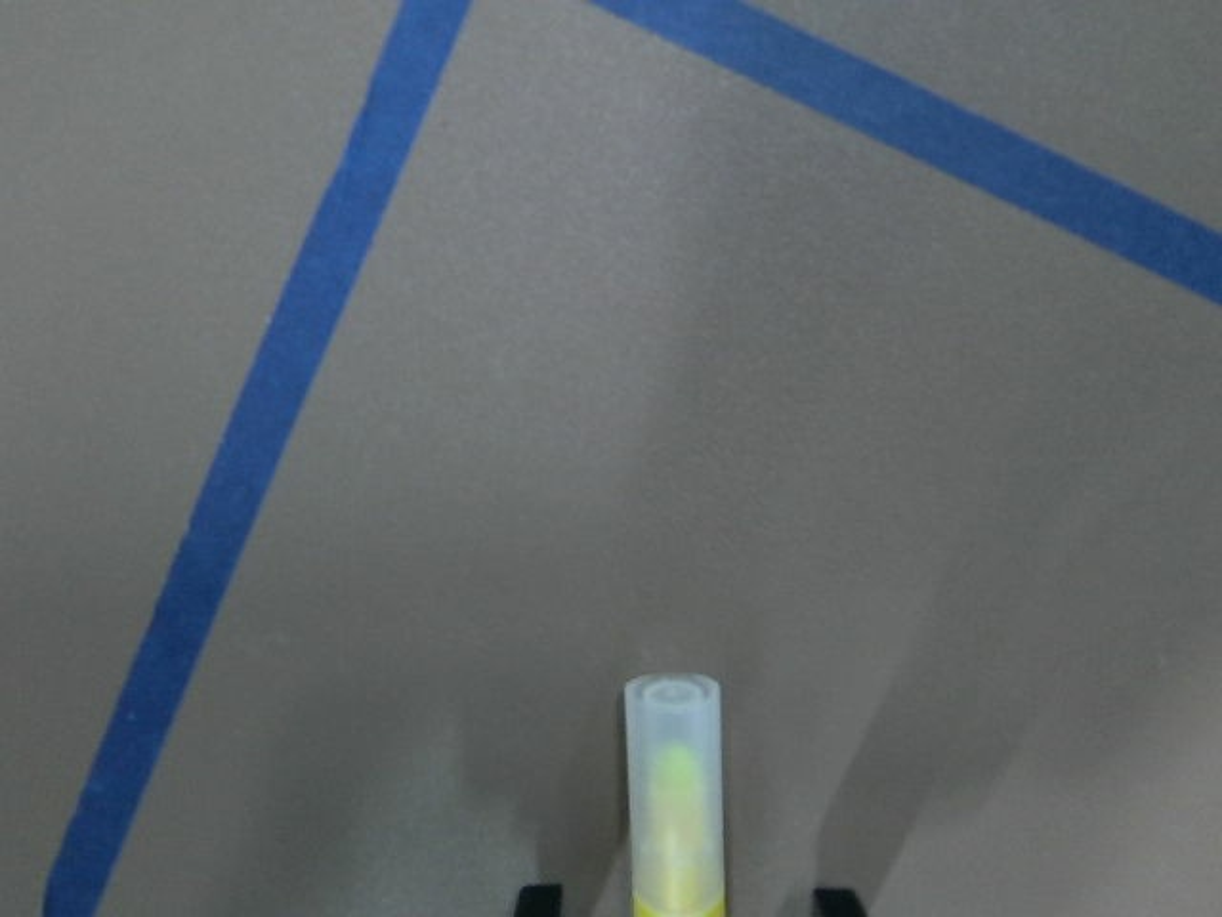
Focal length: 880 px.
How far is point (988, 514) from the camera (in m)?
0.15
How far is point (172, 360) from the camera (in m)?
0.15
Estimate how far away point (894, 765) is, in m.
0.16
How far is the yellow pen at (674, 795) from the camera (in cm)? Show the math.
Physical size ≈ 1.6 cm
Edge pixels: (628, 797), (722, 794)
Size in pixels = √((722 - 628)² + (797 - 794)²) = 94 px
Distance = focal length × physical size / size in pixels = 880 × 1.6 / 94 = 15.0 cm
